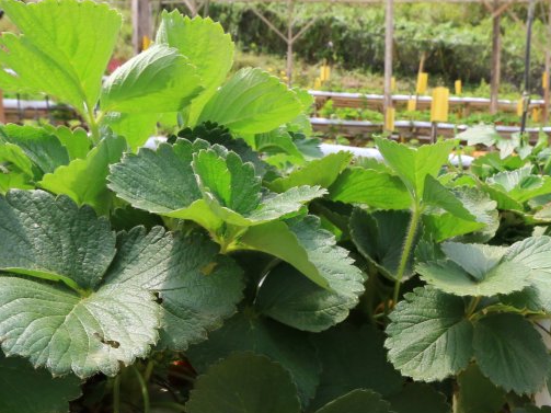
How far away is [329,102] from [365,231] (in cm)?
586

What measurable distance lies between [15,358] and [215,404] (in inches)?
3.7

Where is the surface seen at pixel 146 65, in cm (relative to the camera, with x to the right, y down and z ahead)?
(-7, -7, 34)

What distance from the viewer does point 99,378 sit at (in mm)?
364

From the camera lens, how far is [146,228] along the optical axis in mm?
327

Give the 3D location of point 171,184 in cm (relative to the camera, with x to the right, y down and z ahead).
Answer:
(-5, -1, 30)

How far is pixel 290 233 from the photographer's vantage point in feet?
0.86

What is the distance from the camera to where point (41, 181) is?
1.06ft

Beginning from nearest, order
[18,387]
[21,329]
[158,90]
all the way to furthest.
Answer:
[21,329] < [18,387] < [158,90]

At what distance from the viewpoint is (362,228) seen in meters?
0.39

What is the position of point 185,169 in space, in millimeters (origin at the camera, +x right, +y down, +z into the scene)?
(-43, -17, 308)

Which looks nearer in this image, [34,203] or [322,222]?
[34,203]

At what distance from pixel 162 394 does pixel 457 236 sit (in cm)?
23

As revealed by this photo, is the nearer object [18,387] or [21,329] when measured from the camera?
[21,329]

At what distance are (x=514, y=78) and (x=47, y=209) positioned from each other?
54.2 feet

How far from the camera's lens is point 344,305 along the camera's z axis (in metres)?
0.31

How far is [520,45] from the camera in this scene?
14.2m

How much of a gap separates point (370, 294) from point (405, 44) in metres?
14.9

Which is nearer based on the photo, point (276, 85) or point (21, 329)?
point (21, 329)

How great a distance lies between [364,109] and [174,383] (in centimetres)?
669

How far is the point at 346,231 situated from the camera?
0.40 meters

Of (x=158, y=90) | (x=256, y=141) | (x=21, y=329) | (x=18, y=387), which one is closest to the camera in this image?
(x=21, y=329)

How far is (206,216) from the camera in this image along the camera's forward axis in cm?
28
